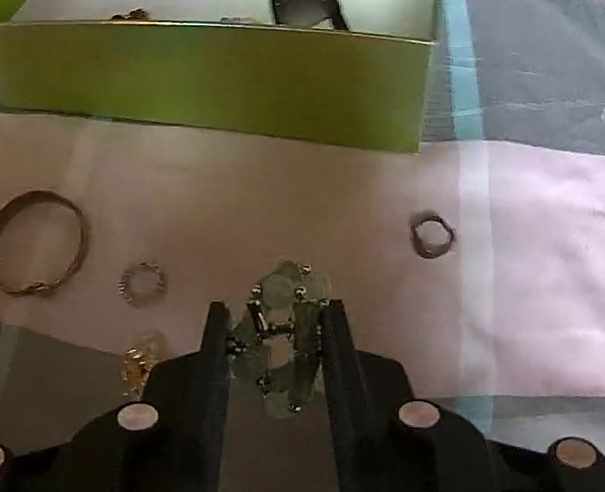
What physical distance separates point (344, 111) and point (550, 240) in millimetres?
117

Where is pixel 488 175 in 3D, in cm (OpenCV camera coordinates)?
(9.4, -3.4, 24.7)

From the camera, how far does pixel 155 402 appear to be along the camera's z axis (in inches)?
3.38

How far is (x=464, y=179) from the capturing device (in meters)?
0.25

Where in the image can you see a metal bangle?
(37,253)

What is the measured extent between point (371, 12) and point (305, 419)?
0.26 meters

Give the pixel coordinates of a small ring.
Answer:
(143, 287)

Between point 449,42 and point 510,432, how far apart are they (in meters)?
0.23

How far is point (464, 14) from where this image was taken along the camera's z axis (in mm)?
312

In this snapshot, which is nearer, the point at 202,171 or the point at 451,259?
the point at 451,259

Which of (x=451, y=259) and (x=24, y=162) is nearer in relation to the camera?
(x=451, y=259)

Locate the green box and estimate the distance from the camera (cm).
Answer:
(204,84), 24.2 cm

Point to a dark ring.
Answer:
(432,236)

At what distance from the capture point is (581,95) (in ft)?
0.89

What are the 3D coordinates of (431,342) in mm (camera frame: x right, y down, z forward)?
(53, 40, 209)

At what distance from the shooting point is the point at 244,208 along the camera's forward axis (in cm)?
24.7

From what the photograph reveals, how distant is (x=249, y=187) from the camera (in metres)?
0.25

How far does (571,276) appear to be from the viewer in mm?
218

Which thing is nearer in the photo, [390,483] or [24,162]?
[390,483]

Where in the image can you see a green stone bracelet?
(284,346)

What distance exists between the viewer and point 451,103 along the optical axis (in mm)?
273

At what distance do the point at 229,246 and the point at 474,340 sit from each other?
0.382 feet
